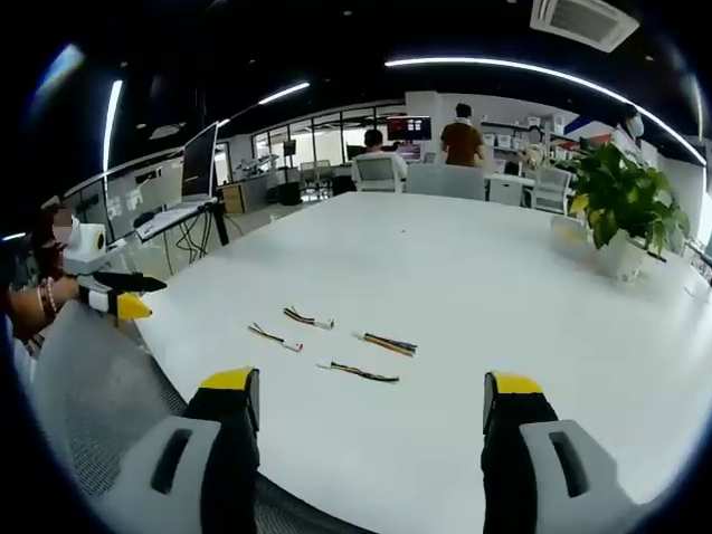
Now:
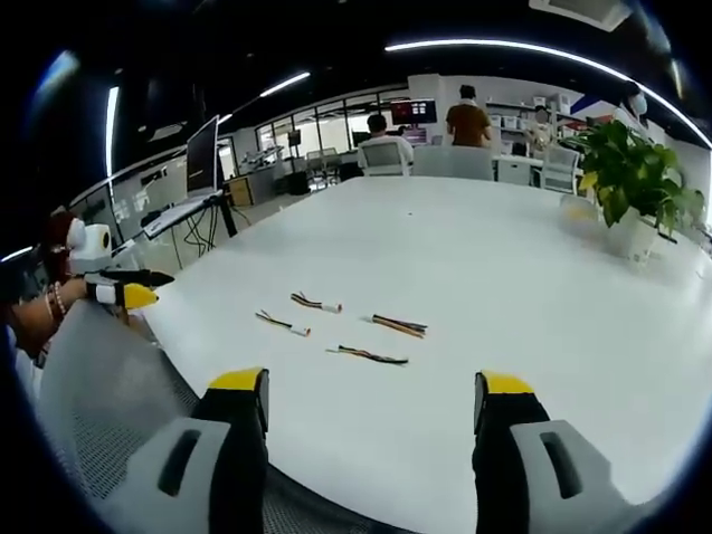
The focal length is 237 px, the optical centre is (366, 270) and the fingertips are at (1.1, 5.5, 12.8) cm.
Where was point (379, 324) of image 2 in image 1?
[370, 342]
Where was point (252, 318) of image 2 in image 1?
[244, 331]
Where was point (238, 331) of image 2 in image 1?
[229, 342]
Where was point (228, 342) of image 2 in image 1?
[219, 352]
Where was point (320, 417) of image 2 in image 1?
[313, 431]
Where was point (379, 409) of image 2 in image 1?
[371, 425]
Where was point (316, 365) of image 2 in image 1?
[308, 381]
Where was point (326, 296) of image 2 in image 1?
[319, 312]
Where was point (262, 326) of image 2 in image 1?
[254, 339]
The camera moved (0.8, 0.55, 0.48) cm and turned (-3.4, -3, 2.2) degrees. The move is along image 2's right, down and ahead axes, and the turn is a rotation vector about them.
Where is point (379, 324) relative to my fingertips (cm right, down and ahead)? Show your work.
Match in image 1: (370, 342)
Lens distortion: small
Without the rotation = (370, 342) rotated by (3.4, 3, -2.2) degrees = (385, 327)
Disparity in x = 385 - 379 = 6 px, too small to triangulate
Depth ≈ 28.5 cm
Right of the camera = (x - centre x) * depth / focal length = (379 - 366) * 28.5 / 237 = 1.6 cm
Down from the camera = (y - centre y) * depth / focal length = (324 - 270) * 28.5 / 237 = 6.5 cm
Offset = (right, down, depth) - fingertips = (1.6, 6.5, 28.5) - (1.1, 5.5, 12.8) = (0.5, 1.0, 15.7) cm
Is that point where the fingertips would close? no
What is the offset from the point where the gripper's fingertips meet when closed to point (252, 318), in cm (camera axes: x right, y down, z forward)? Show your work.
Match in image 1: (244, 331)
Lens distortion: too large to triangulate
Depth ≈ 31.6 cm
Right of the camera ≈ -16.9 cm
Down from the camera ≈ 7.2 cm
Offset = (right, down, depth) - fingertips = (-16.9, 7.2, 31.6) - (1.1, 5.5, 12.8) = (-18.0, 1.7, 18.8) cm
Is that point where the fingertips would close? no
